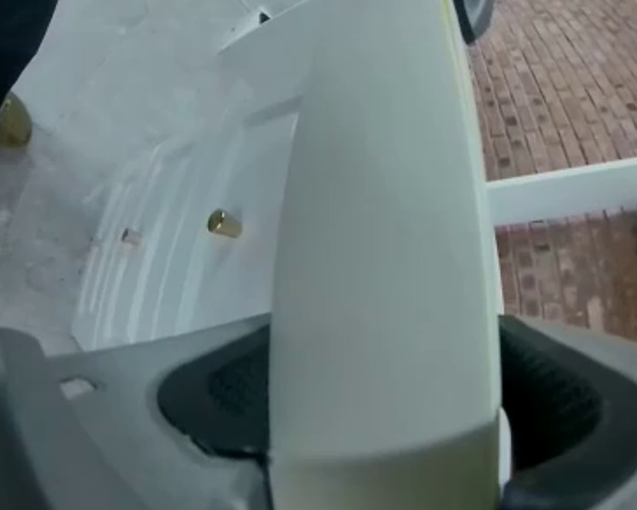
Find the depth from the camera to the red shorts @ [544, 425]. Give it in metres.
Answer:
No red shorts in this image
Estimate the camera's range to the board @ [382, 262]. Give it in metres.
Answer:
0.086 m
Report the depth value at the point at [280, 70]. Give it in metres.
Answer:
0.894 m
